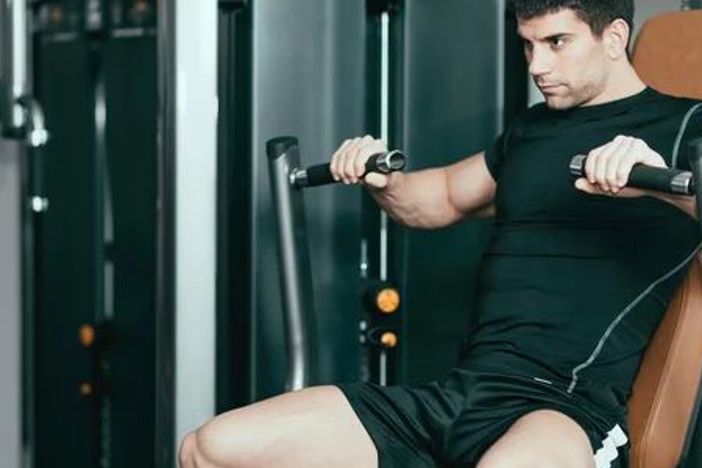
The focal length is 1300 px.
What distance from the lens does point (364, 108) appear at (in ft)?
8.45

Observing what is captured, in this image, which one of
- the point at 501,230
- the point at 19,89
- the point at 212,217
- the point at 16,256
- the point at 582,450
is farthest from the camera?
the point at 16,256

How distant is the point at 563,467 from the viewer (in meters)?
1.75

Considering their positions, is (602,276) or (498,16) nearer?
(602,276)

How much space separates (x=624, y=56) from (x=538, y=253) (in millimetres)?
346

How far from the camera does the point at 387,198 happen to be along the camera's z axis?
2.28 m

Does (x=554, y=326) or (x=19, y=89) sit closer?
(x=554, y=326)

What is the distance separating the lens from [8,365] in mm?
4007

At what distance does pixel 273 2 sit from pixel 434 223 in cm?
58

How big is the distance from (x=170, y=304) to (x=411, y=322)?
48 cm

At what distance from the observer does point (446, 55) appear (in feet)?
8.58

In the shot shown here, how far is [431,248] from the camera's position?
8.58ft

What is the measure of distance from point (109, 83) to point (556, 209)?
4.70ft

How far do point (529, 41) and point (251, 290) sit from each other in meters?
0.84

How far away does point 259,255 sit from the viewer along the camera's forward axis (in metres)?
2.56

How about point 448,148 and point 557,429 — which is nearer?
point 557,429

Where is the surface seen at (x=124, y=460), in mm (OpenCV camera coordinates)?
(-545, 545, 3124)

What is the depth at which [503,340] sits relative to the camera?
2.03 m

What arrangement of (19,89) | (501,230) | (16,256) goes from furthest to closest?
1. (16,256)
2. (19,89)
3. (501,230)

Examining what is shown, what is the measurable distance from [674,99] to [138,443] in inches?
64.5

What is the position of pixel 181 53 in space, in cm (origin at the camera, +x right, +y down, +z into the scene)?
(-33, -35, 256)

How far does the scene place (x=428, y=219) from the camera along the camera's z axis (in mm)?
2300

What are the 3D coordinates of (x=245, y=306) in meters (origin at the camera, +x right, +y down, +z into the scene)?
(-0.21, 0.14, 2.57)
